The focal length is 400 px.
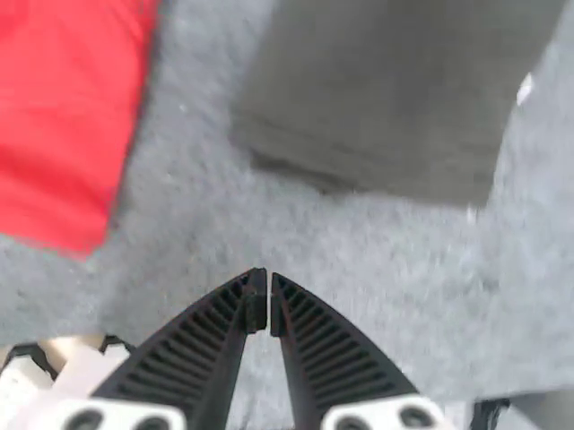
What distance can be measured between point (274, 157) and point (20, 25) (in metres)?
0.15

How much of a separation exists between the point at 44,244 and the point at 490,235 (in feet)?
0.95

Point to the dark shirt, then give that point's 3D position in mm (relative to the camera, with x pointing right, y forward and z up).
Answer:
[395, 90], at (56, 230, 71)

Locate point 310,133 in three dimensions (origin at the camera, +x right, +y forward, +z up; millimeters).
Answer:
(8, 225, 46)

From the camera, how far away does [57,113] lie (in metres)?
0.22

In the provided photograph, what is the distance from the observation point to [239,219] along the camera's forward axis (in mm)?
255

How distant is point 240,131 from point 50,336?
0.578 feet

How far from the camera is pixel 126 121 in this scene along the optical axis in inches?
8.86

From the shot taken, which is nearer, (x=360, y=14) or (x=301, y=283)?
(x=360, y=14)

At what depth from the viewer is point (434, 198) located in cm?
23.3

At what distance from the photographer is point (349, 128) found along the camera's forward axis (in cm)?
23.0

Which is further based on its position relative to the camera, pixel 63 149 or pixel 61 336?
pixel 61 336

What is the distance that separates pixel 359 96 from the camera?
229mm

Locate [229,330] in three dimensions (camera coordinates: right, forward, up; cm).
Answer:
(-1.7, 10.3, -2.9)

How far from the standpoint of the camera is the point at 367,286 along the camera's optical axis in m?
0.28

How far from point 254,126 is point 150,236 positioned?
0.10m

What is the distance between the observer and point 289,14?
21.3 cm
